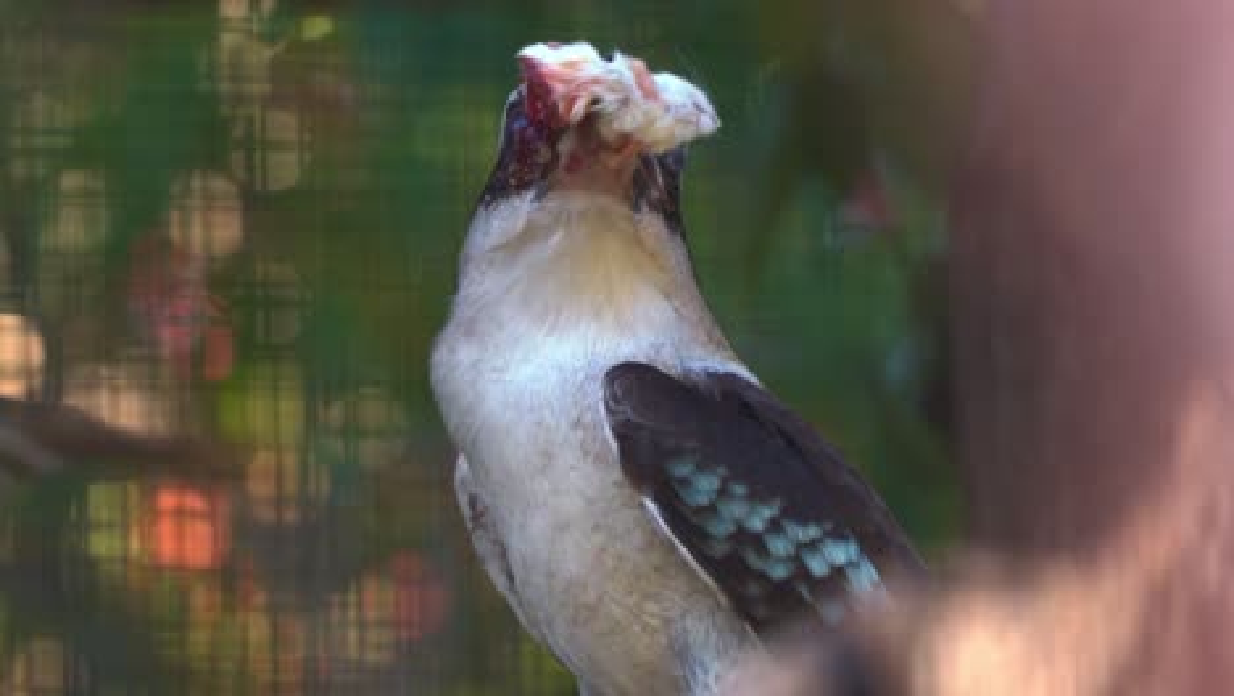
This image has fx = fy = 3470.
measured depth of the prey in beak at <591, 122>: 135.9 cm
